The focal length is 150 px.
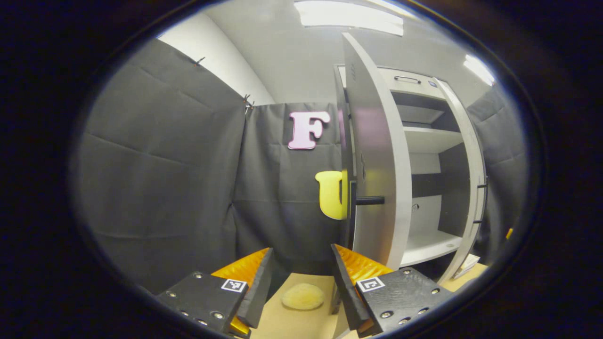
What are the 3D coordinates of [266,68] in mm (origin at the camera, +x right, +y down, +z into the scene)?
(-537, -1819, 1741)

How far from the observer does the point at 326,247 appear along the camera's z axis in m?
0.765

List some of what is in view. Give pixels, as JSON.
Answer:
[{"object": "wooden table", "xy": [292, 325]}]

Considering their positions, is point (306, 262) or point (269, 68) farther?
point (269, 68)

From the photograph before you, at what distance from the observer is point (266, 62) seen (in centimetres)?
162.0

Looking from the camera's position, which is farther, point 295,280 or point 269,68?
point 269,68

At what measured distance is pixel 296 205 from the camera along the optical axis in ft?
2.738

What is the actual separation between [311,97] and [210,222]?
269.1 cm

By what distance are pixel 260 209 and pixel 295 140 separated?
0.547 m

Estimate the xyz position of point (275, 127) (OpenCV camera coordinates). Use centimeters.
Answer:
(-18.4, -36.1, 101.4)

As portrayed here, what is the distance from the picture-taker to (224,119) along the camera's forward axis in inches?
33.43

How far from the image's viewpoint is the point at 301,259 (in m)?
0.774

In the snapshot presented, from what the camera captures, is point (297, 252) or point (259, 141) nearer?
point (297, 252)

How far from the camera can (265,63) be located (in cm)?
163.5

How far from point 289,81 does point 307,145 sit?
6.253 ft

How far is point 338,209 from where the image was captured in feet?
2.529

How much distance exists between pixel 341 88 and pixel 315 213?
70.1 centimetres

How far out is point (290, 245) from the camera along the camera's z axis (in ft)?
2.603
